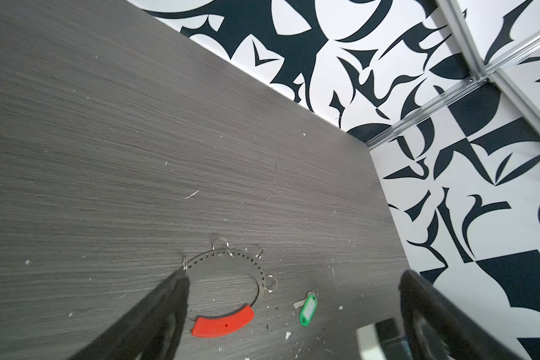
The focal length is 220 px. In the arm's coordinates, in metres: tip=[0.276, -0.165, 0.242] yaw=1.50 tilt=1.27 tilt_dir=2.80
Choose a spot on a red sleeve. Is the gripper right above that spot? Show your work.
Red sleeve: at (223, 325)
Spot straight below the gripper: (144, 329)
Offset right in the image ≈ 0.086 m
Offset up in the image ≈ 0.007 m
Image right, in the arm's axes = (cos(yaw), sin(yaw)) = (cos(1.50), sin(1.50)) = (0.071, 0.997)
Image up, in the arm's axes = (-sin(yaw), cos(yaw)) = (-0.997, 0.071)
Move = offset right × image right + offset up × image up = 0.086 × (0.071, 0.997) + 0.007 × (-0.997, 0.071) = (-0.001, 0.086) m
Target = tip + move = (0.276, -0.165) + (-0.001, 0.086) = (0.275, -0.079) m
Distance to move = √((-0.001)² + 0.086²) = 0.086 m
Lined up (within 0.02 m)? 0.086 ≥ 0.02, so no
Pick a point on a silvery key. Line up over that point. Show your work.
Silvery key: at (297, 304)
Spot straight below the gripper: (144, 329)
Offset right in the image ≈ 0.213 m
Offset up in the image ≈ 0.039 m
Image right, in the arm's axes = (cos(yaw), sin(yaw)) = (cos(1.50), sin(1.50)) = (0.071, 0.997)
Image up, in the arm's axes = (-sin(yaw), cos(yaw)) = (-0.997, 0.071)
Move = offset right × image right + offset up × image up = 0.213 × (0.071, 0.997) + 0.039 × (-0.997, 0.071) = (-0.024, 0.215) m
Target = tip + move = (0.276, -0.165) + (-0.024, 0.215) = (0.252, 0.050) m
Distance to move = √((-0.024)² + 0.215²) = 0.216 m
Lined up before moving (within 0.02 m)? 0.216 ≥ 0.02, so no
